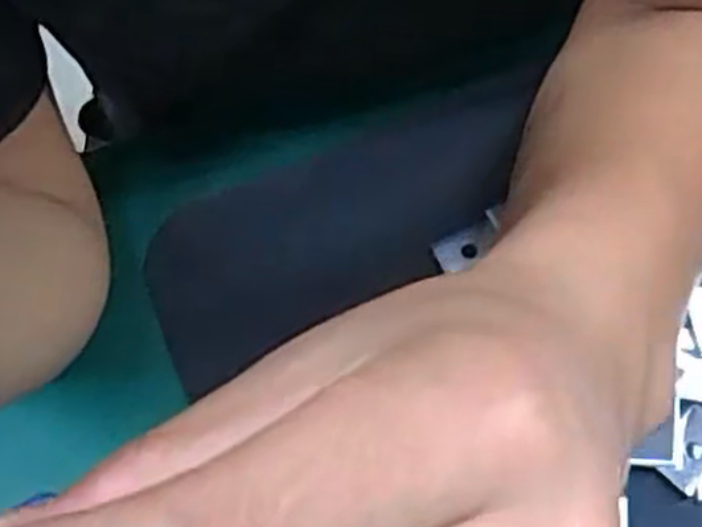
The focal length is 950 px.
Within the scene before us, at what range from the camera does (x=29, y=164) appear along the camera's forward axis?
32.8 cm

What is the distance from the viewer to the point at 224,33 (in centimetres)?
33.2

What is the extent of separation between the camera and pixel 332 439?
0.415 ft

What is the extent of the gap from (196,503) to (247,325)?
268 mm

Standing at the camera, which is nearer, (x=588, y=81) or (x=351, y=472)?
(x=351, y=472)

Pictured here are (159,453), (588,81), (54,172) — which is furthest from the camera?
(54,172)

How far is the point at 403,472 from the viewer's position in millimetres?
126

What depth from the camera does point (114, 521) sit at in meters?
0.12

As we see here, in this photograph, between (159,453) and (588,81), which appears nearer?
(159,453)

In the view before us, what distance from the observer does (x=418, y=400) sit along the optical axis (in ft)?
0.43

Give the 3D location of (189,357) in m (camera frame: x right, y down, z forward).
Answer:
(-0.064, 0.037, 0.387)

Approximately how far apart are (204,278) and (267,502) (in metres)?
0.28

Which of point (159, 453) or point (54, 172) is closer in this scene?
point (159, 453)

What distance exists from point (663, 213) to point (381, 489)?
0.14m

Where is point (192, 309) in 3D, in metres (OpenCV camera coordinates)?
(-0.064, 0.018, 0.393)

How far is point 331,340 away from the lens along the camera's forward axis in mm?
175

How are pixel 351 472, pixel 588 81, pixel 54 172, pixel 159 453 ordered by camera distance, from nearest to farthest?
1. pixel 351 472
2. pixel 159 453
3. pixel 588 81
4. pixel 54 172

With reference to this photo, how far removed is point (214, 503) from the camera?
122mm

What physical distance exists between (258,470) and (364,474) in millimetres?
14

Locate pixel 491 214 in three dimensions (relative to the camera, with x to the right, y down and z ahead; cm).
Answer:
(5.9, -2.1, 39.8)

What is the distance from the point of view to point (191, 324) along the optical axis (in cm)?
39.2

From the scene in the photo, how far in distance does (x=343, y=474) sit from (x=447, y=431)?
1.5 cm
